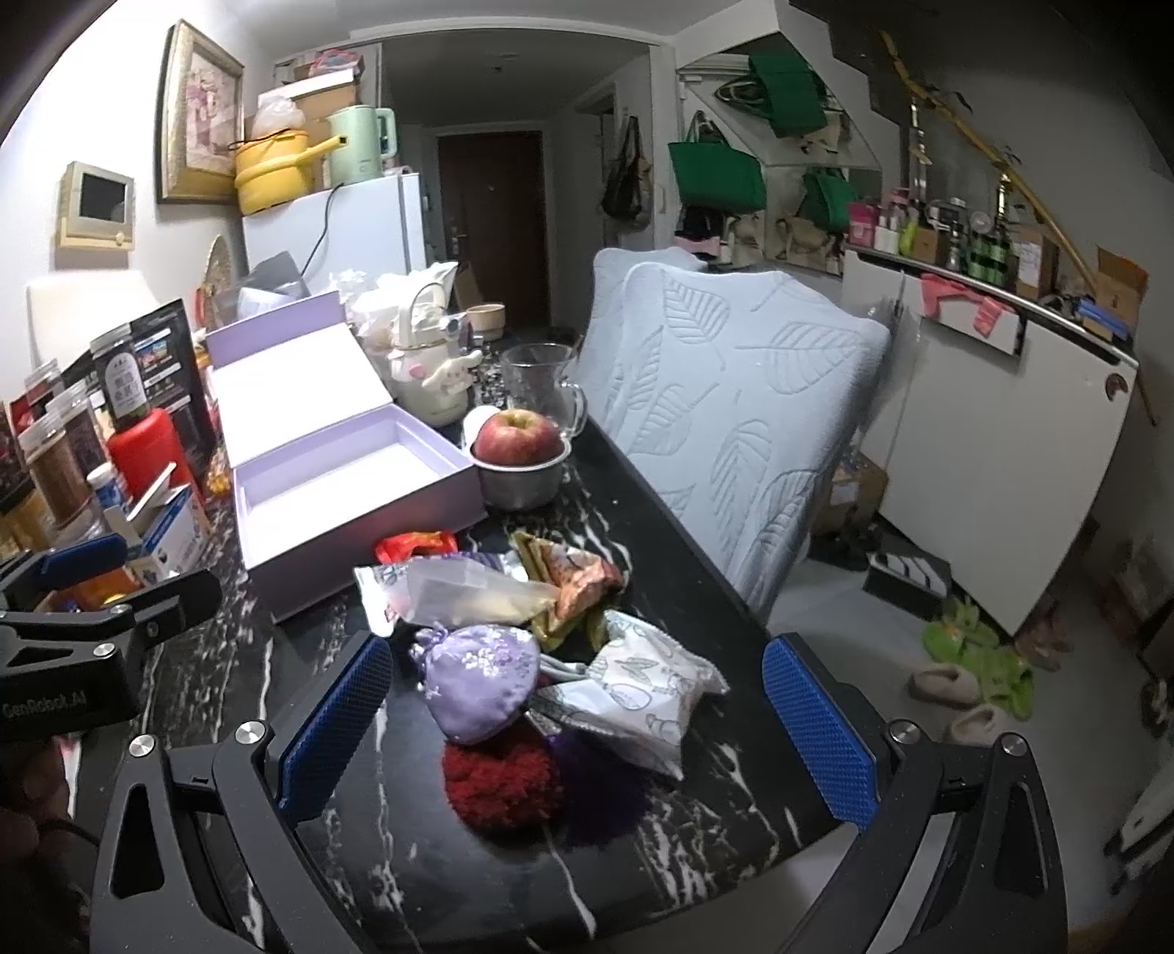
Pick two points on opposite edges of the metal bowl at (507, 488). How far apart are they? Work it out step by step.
Real span: about 7.5 cm
Opposite edges: (481, 484), (563, 469)
Span in the image = sqrt((563 - 481)^2 + (484 - 469)^2) = 83 px
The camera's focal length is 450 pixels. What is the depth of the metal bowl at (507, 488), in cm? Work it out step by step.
Depth = focal length * real span / span in the image = 450 * 7.5 / 83 = 40.7 cm
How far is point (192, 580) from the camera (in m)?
0.11
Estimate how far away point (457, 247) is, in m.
3.35
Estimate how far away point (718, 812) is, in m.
0.19
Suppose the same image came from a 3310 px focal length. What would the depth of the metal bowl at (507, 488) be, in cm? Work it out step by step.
Depth = focal length * real span / span in the image = 3310 * 7.5 / 83 = 299.1 cm
